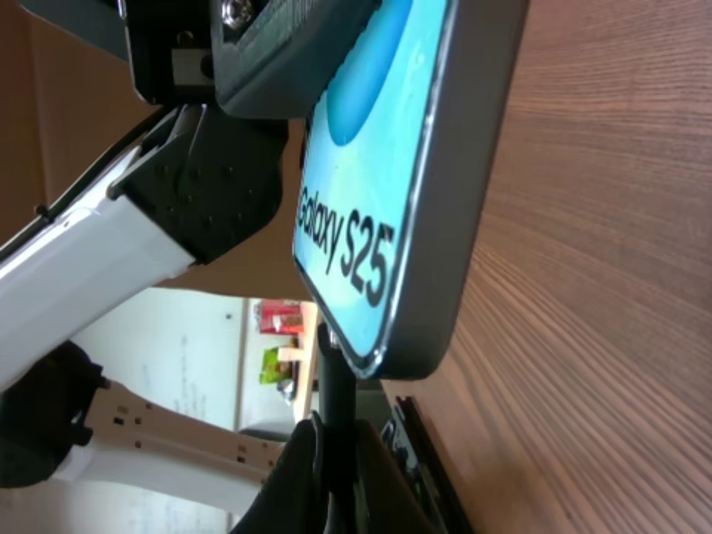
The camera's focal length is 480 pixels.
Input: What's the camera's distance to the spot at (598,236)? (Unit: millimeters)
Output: 303 mm
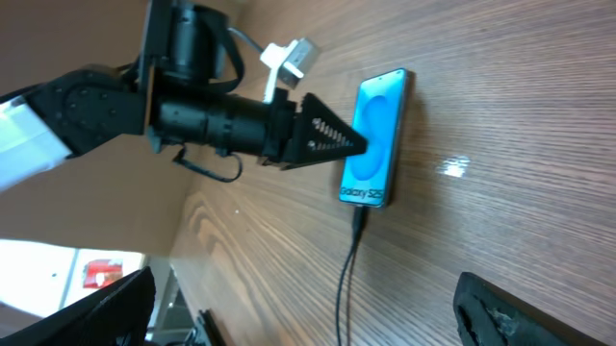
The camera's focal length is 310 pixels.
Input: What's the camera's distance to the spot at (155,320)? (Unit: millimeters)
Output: 2181 mm
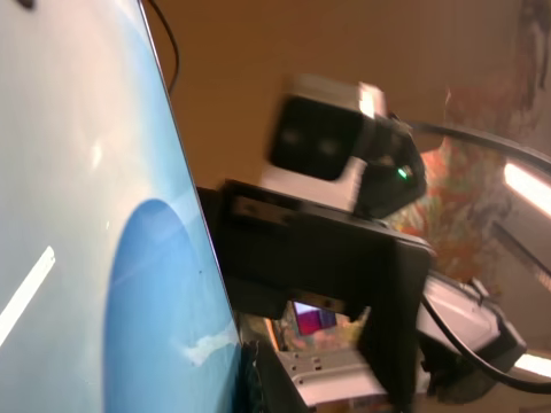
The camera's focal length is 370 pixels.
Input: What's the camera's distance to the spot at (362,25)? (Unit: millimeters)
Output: 680 mm
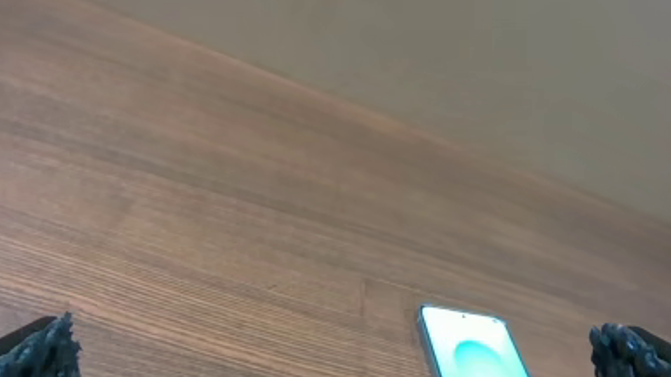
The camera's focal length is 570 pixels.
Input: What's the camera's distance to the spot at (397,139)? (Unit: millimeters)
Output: 602 mm
